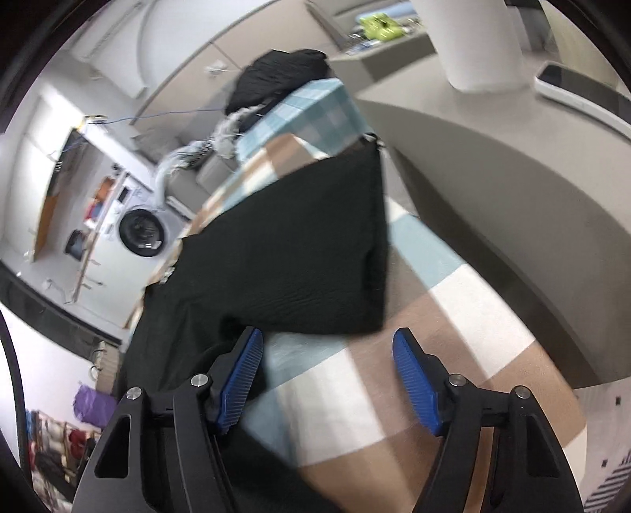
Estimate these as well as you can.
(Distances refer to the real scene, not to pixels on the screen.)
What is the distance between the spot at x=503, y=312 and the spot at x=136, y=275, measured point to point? roughly 315.3 cm
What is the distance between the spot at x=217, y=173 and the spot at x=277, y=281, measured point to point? roughly 197.1 cm
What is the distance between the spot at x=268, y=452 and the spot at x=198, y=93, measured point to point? roughly 310.3 cm
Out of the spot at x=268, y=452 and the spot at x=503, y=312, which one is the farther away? the spot at x=268, y=452
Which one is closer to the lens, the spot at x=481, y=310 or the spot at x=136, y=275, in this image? the spot at x=481, y=310
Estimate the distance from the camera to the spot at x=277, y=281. roughly 21.4 cm
